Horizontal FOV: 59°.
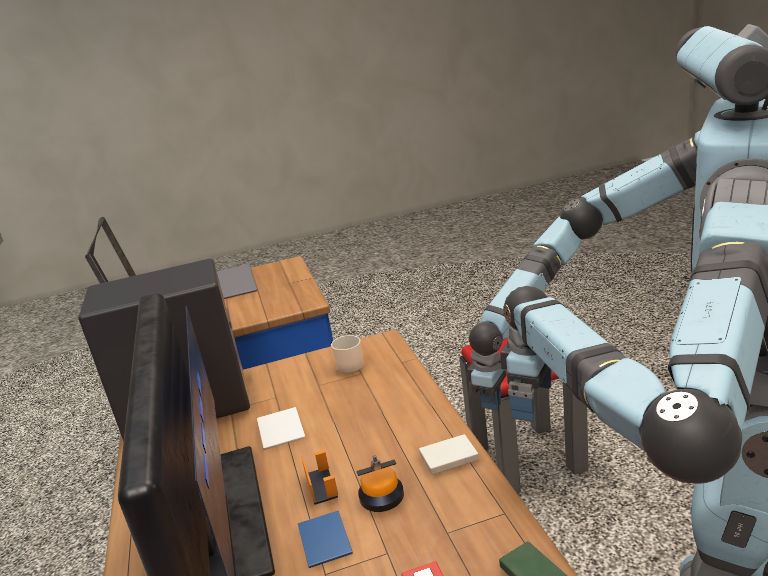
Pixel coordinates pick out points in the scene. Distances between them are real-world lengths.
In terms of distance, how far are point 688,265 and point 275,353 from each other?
288.0cm

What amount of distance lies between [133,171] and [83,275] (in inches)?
37.58

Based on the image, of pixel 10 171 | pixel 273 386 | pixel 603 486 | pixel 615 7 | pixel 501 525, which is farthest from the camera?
pixel 615 7

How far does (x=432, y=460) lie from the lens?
1.690 metres

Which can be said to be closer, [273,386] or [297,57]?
[273,386]

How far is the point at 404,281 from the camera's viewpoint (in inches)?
184.52

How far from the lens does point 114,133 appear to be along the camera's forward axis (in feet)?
16.839

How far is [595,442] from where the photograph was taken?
285.6 cm

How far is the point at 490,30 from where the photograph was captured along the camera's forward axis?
5.678 meters

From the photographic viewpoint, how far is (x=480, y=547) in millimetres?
1441

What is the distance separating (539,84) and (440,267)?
7.378 ft

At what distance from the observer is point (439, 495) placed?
5.260ft

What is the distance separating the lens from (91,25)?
15.865 ft

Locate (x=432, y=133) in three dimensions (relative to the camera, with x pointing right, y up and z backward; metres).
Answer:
(0.423, 1.347, -5.857)

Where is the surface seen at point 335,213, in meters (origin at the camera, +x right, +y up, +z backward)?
(-0.423, 0.650, -5.864)

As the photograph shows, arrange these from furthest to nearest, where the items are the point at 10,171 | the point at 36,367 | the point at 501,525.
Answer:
the point at 10,171 > the point at 36,367 > the point at 501,525

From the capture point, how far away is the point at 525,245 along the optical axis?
4975 mm

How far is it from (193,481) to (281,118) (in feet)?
14.871

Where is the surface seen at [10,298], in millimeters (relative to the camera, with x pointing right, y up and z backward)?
(-2972, -84, -5345)

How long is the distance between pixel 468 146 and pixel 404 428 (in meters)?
4.504

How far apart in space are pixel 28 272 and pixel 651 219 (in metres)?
4.861

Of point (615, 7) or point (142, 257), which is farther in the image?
point (615, 7)

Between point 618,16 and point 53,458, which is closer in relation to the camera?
point 53,458
